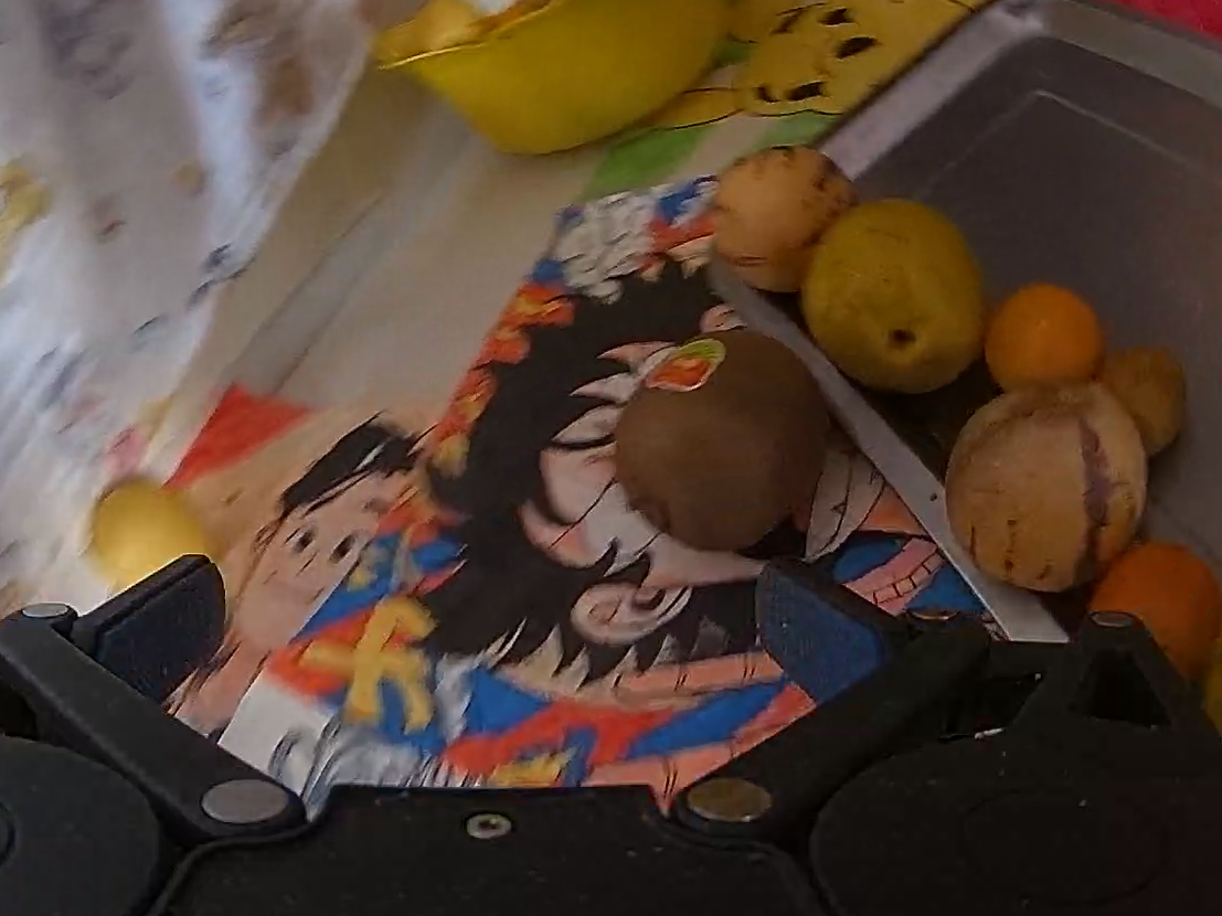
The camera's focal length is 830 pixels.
Which statement about distance from the camera is true: the striped pale melon is nearer or the brown kiwi is nearer? Answer: The striped pale melon is nearer.
Camera's view: is rightward or leftward the way to push the brown kiwi so it ends up touching the loose lemon? Answer: Leftward.
If the image is turned a quarter turn counterclockwise, does the loose lemon end up lower or higher than the striped pale melon? Answer: Lower.
With x increasing rightward, is the step dx from the striped pale melon to the image centre positive? Answer: No.
If the metal tray located at (1143, 156) slid sideways at a constant speed, which way, left or right, would get it out of the photo sooner? Answer: Right.
